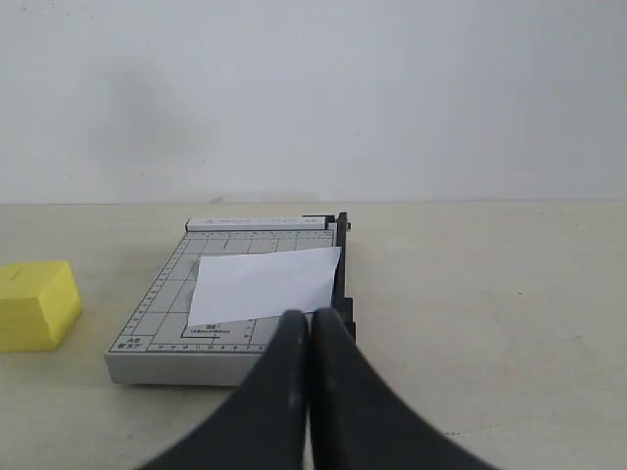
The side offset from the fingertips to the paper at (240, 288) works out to 63 mm left.
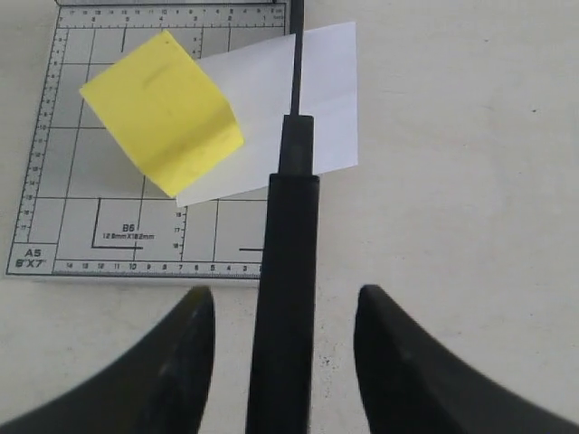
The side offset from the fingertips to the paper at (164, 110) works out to 65 mm left.
